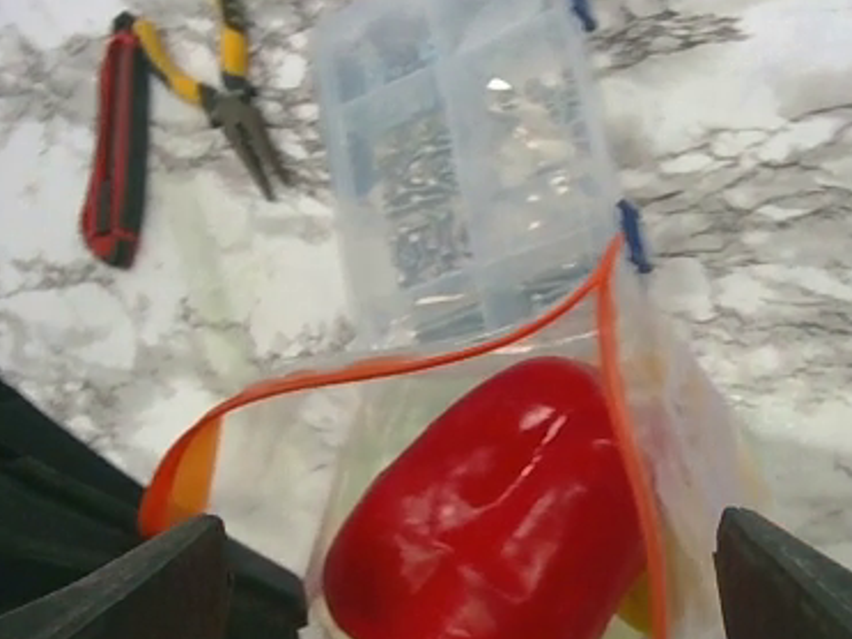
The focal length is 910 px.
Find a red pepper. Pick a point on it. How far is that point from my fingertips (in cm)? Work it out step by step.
Where the fingertips would meet: pixel (469, 536), depth ≈ 14.9 cm
Red pepper: pixel (483, 561), depth ≈ 20.2 cm
Forward = object depth − fingertip depth = 20.2 − 14.9 = 5.3 cm
Right of the fingertips ≈ 0.1 cm
Down from the fingertips ≈ 1.3 cm
Total distance = √(forward² + right² + down²) = √(5.3² + 0.1² + 1.3²) = 5.5 cm
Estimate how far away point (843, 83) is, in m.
0.378
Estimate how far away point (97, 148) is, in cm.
55.1
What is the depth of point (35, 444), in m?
0.178
